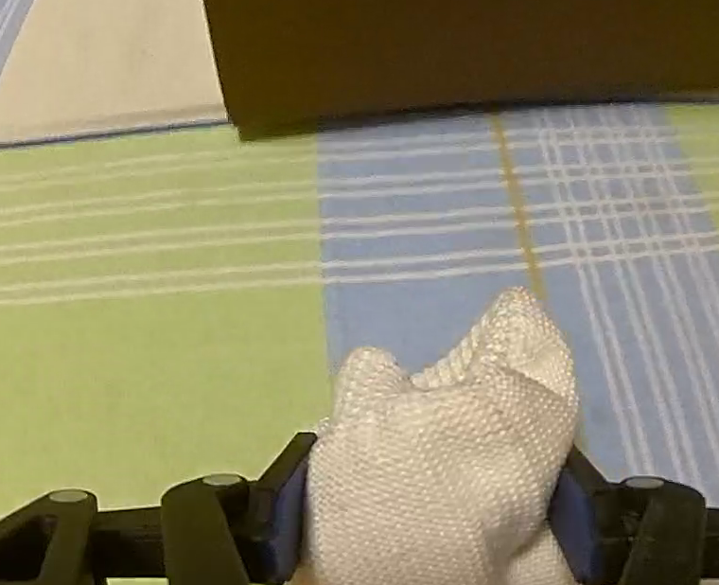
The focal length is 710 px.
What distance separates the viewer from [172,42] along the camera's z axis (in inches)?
11.34

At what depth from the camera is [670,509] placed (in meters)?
0.090

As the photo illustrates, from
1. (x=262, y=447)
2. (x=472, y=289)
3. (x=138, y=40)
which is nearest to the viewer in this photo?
(x=262, y=447)

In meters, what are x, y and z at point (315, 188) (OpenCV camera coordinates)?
(-0.016, -0.037, 0.250)

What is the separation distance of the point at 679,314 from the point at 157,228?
7.25 inches

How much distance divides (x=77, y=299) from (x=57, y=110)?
3.70 inches

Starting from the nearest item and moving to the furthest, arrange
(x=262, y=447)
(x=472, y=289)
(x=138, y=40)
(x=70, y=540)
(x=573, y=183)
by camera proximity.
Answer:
1. (x=70, y=540)
2. (x=262, y=447)
3. (x=472, y=289)
4. (x=573, y=183)
5. (x=138, y=40)

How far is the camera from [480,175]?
10.00 inches

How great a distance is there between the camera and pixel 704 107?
271 mm

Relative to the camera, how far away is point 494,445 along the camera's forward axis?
0.403ft

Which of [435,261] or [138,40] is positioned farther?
[138,40]

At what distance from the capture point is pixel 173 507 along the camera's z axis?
96 millimetres

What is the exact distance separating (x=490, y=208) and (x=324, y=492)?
0.150 m

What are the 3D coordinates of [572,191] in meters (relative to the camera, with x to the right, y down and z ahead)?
(0.078, -0.037, 0.249)

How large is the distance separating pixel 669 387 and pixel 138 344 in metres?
0.172

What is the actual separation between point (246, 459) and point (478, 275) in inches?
3.77

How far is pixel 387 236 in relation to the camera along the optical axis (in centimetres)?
24.0

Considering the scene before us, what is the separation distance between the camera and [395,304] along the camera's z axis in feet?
0.747

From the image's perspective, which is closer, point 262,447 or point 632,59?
point 262,447

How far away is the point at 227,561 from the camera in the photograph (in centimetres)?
8.0

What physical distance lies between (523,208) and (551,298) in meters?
0.037

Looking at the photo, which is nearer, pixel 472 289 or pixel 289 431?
pixel 289 431

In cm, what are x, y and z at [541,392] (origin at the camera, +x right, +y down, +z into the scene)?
(3.4, 1.9, 13.1)
